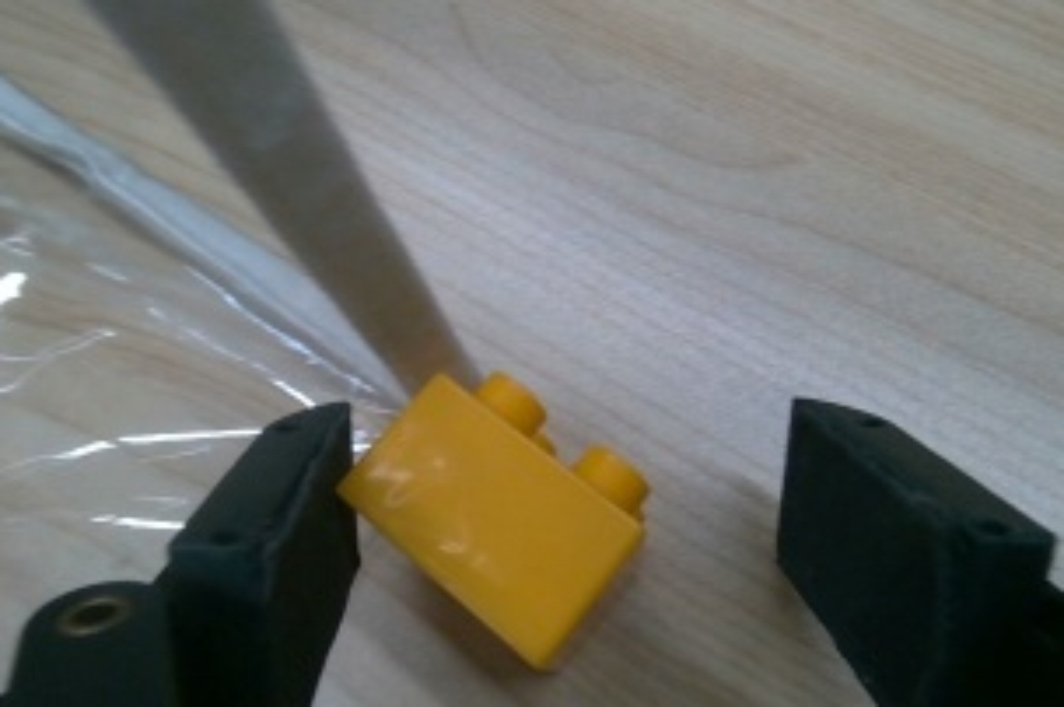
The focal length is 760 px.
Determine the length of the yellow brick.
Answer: 0.030 m.
